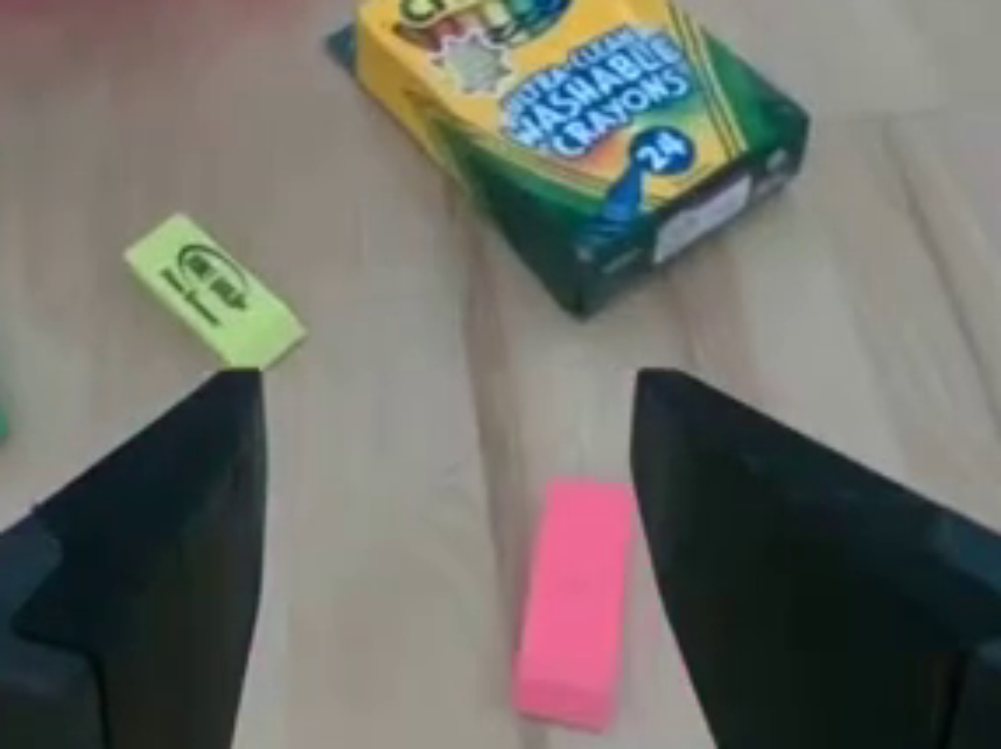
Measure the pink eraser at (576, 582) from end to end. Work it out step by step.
Real size: about 5.0 cm
Edge pixels: (561, 723), (588, 479)
Apparent size = sqrt((588 - 561)^2 + (723 - 479)^2) = 245 px
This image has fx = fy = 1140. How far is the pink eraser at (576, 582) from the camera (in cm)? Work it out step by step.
Distance from the camera = focal length * real size / apparent size = 1140 * 5.0 / 245 = 23.3 cm
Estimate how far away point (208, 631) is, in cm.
8.2
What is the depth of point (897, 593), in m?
0.064
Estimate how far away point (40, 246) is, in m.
0.304
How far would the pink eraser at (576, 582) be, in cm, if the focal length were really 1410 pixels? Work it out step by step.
Distance from the camera = focal length * real size / apparent size = 1410 * 5.0 / 245 = 28.8 cm
